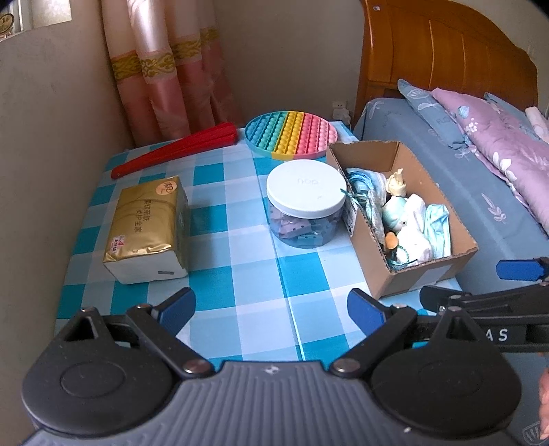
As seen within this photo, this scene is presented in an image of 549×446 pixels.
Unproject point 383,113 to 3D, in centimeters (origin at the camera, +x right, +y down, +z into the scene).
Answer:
(46.2, -48.2, 90.4)

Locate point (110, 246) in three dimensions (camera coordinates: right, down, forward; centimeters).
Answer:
(-19.2, 1.9, 26.1)

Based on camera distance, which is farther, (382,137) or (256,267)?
(382,137)

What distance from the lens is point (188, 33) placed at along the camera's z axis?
1.541 feet

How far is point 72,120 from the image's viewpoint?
1.108ft

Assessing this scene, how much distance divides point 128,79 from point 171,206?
0.473 meters

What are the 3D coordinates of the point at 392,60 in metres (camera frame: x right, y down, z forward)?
(0.539, -0.755, 0.859)

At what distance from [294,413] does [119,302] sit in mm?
315

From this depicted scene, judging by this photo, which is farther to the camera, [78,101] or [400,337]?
[78,101]

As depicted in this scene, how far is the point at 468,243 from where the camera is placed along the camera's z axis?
245 millimetres

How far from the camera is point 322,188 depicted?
300 millimetres

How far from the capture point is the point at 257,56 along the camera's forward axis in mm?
956

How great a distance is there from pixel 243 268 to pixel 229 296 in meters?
0.042

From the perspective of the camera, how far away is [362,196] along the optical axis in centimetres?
31.4

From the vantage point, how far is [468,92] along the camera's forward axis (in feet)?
3.116

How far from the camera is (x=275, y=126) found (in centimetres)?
52.6

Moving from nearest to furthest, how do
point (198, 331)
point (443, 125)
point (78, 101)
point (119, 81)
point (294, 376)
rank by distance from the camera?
point (294, 376) → point (198, 331) → point (78, 101) → point (119, 81) → point (443, 125)

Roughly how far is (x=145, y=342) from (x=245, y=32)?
3.916 ft

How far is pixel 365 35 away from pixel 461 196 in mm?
806

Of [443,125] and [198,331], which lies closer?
[198,331]

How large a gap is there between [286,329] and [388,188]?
0.229 metres

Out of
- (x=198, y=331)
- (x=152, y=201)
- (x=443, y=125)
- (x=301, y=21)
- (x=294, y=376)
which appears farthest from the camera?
(x=301, y=21)

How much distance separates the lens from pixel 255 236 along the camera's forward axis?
344 millimetres
